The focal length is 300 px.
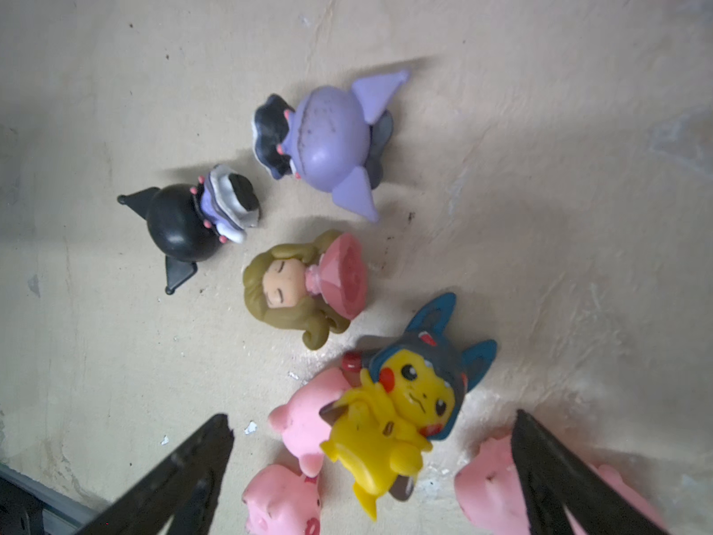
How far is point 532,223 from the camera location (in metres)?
0.11

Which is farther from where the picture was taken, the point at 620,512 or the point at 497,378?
the point at 497,378

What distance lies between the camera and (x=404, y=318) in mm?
139

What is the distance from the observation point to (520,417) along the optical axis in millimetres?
90

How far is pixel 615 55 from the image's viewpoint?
0.10 m

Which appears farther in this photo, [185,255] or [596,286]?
[185,255]

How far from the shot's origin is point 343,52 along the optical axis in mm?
136

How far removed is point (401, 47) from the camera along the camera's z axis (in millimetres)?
125

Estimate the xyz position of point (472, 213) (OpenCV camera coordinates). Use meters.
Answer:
(0.048, -0.021, 0.122)

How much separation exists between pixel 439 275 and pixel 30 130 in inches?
12.36

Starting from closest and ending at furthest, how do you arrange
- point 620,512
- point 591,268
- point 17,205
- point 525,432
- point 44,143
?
1. point 620,512
2. point 525,432
3. point 591,268
4. point 44,143
5. point 17,205

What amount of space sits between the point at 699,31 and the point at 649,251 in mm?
66

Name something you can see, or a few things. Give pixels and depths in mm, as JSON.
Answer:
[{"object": "pink pig", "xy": [301, 426], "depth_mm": 147}]

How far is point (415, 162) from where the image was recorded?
129 mm

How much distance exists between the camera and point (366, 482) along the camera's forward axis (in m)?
0.10

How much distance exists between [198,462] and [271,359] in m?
0.09

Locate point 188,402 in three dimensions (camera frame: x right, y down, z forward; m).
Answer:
(-0.109, 0.083, 0.205)

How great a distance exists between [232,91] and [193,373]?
160 mm
